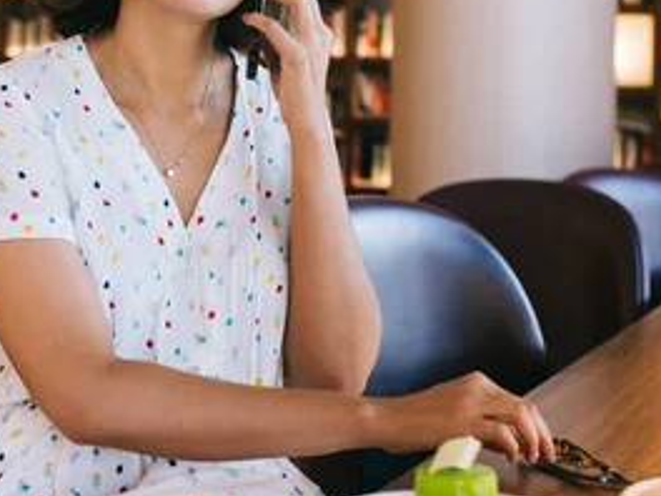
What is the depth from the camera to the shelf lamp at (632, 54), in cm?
760.5
